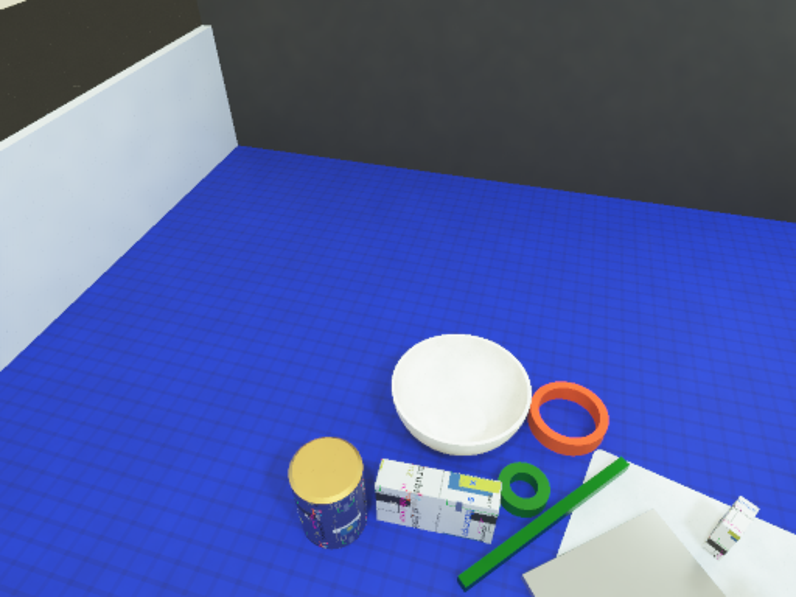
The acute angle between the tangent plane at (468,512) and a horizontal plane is 89 deg.
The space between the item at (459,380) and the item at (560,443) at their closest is 2.3 centimetres.
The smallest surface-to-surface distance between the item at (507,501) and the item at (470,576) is 0.6 centimetres.
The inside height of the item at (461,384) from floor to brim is 7.4 centimetres.
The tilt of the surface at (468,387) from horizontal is 45 deg.
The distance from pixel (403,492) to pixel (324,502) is 8.6 centimetres.
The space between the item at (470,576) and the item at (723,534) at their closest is 10.2 centimetres.
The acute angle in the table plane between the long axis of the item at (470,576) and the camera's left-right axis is 33 deg.
